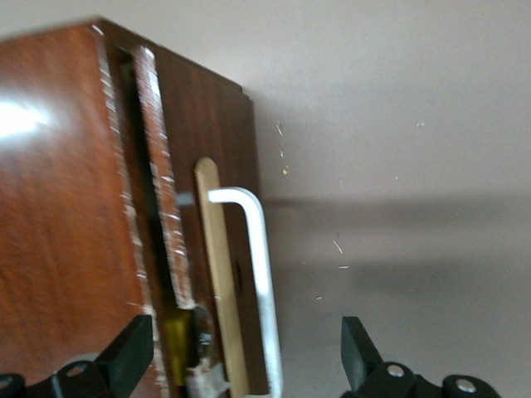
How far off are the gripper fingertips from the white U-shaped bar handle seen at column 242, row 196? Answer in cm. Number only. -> 7.4
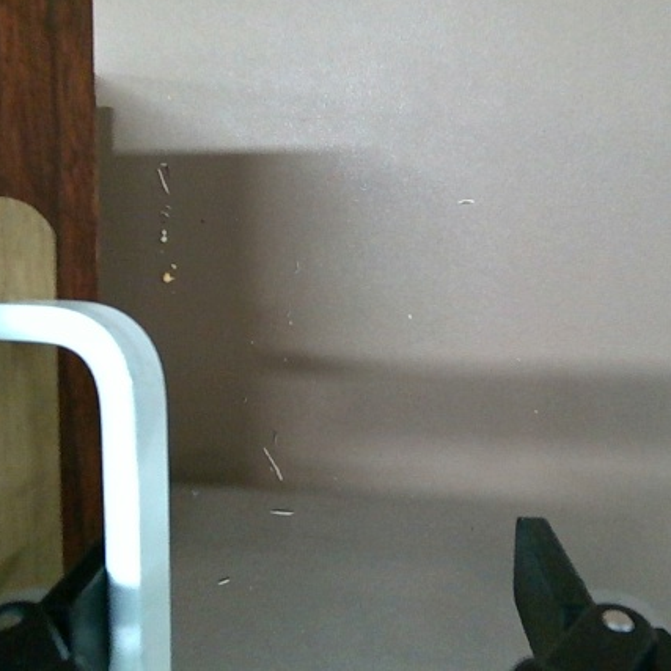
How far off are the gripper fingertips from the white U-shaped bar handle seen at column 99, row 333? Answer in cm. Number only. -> 8.4
